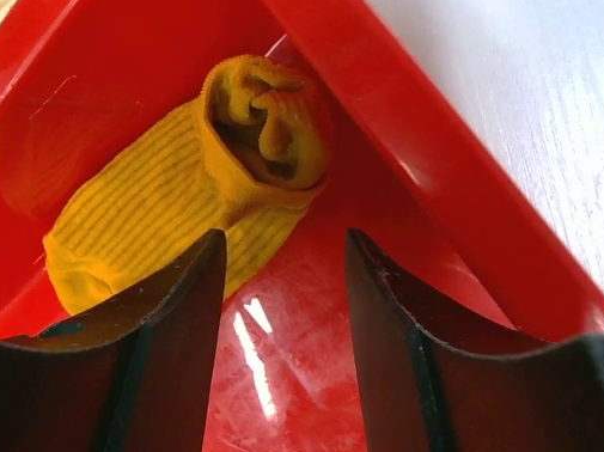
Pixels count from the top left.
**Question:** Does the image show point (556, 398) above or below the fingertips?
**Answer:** below

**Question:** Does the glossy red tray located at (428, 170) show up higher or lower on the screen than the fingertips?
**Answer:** higher

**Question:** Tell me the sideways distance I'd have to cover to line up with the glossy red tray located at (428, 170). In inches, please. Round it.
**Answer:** right: 1

